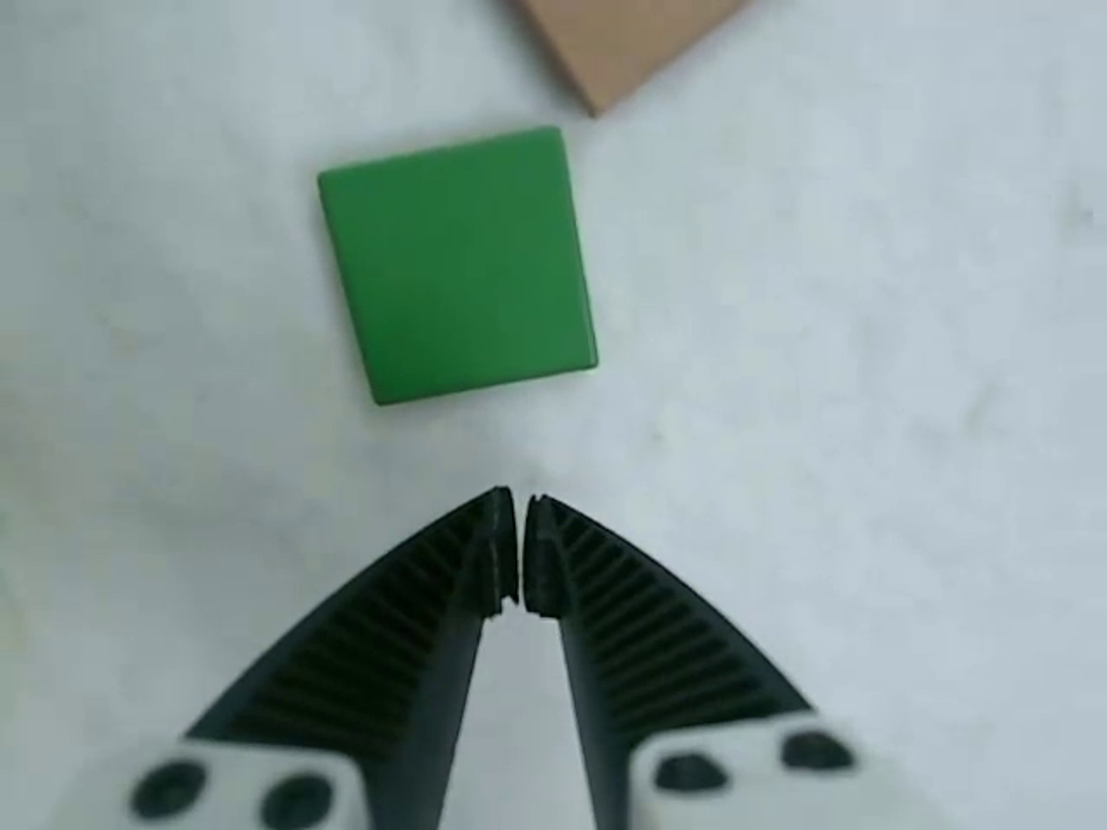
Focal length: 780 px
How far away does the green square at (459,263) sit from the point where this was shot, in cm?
11 centimetres.
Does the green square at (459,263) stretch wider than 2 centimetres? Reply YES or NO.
YES.
